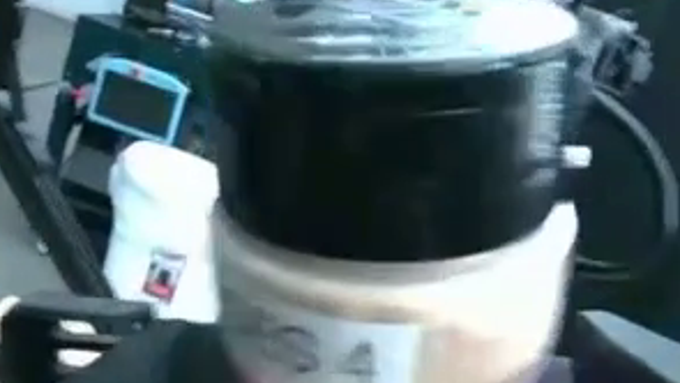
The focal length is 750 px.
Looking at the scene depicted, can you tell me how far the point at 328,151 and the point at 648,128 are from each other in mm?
1351

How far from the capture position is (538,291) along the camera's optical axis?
0.288 feet

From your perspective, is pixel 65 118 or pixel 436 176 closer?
pixel 436 176

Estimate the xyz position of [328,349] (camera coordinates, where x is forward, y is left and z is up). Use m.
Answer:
(0.085, 0.001, -0.018)

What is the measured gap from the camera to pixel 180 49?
2.840 meters

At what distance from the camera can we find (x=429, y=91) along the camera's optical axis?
7.5 cm

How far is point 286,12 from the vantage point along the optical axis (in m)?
0.096

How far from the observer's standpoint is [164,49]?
9.317 feet

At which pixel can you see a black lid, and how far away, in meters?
(402, 100), 0.075 meters

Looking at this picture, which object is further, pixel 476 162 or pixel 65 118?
pixel 65 118

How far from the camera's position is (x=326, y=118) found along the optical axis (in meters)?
0.076

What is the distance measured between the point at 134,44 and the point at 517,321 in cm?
292.4

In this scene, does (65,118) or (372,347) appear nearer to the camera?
(372,347)

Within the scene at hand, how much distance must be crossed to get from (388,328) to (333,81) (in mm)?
28

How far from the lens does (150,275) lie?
2.143 metres

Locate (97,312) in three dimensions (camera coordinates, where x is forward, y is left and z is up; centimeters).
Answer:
(16.5, 5.5, -2.7)

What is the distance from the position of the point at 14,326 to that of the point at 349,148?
0.404ft

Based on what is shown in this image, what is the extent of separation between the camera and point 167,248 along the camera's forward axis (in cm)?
214.6
